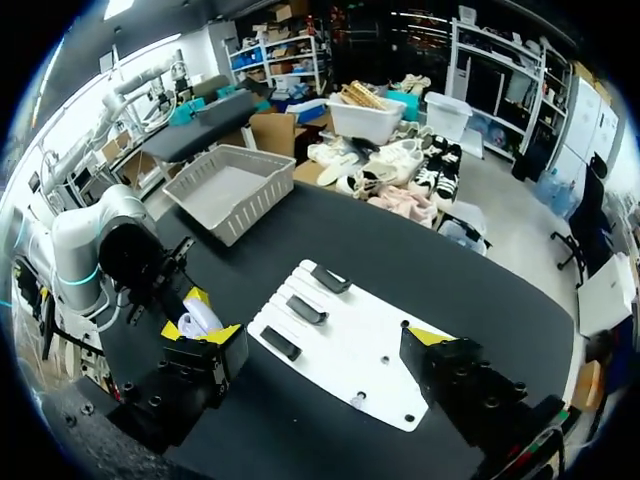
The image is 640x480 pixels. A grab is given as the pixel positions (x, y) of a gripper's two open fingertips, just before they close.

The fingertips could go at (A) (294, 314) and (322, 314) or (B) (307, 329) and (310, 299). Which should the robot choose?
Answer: B

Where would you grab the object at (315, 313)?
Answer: [[300, 325], [316, 303]]

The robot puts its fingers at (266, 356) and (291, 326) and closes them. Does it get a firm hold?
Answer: Yes

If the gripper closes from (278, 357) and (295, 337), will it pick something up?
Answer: Yes

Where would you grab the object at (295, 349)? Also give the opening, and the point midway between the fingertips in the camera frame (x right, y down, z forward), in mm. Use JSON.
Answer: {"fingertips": [[275, 356], [292, 334]], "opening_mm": 42, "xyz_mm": [-58, 135, 278]}

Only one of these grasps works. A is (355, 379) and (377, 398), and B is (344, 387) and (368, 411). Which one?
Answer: B

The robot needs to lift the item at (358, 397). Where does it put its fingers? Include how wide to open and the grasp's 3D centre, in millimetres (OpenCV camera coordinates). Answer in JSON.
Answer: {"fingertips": [[349, 390], [367, 405]], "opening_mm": 35, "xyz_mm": [45, 196, 229]}

